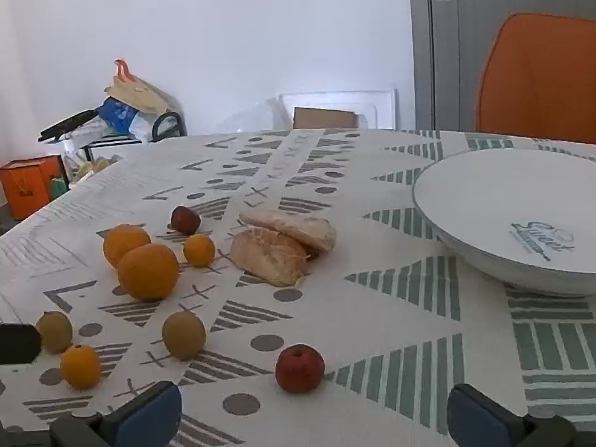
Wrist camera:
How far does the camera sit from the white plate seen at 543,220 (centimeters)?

34.8 centimeters

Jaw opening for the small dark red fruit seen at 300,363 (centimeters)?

2.5 centimeters

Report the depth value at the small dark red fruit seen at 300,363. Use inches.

9.0 inches

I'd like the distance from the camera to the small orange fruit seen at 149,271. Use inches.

11.9 inches

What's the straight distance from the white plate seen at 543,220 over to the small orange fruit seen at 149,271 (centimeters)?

30.1 centimeters

